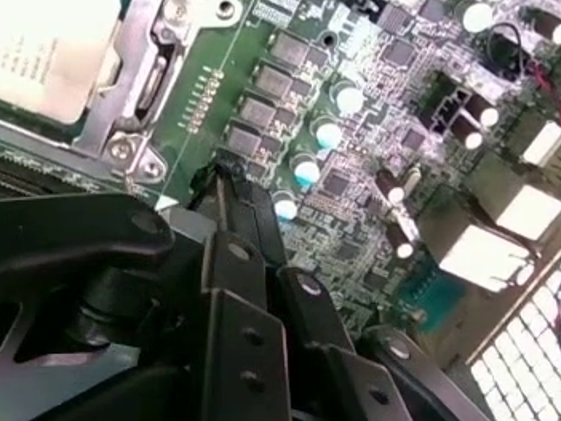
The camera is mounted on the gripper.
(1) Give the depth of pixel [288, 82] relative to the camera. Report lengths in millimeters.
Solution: I'd say 195mm.
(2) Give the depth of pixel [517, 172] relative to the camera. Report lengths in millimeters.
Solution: I'd say 205mm.
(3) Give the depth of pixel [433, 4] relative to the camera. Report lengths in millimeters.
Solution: I'd say 197mm.
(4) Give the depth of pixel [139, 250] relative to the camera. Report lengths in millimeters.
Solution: I'd say 104mm.
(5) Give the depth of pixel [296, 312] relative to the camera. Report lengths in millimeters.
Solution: I'd say 116mm.
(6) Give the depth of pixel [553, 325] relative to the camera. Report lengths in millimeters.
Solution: I'd say 192mm.
